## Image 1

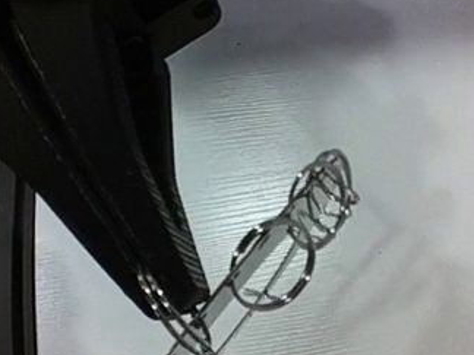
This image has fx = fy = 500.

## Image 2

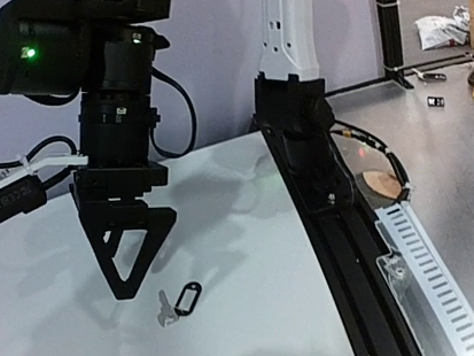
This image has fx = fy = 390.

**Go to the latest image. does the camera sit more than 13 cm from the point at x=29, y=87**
yep

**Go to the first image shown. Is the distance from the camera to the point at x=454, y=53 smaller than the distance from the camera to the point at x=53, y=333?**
nope

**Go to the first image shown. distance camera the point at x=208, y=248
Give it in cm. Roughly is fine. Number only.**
39

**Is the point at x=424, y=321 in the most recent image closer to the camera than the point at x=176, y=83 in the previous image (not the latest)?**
yep

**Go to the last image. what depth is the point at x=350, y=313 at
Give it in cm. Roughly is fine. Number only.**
37

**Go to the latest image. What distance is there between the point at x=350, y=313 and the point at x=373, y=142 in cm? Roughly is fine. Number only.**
27

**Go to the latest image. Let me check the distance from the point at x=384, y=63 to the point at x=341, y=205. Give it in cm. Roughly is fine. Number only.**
39

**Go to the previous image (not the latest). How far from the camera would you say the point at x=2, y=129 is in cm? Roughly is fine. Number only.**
9

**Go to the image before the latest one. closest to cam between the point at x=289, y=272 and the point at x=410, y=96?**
point at x=289, y=272

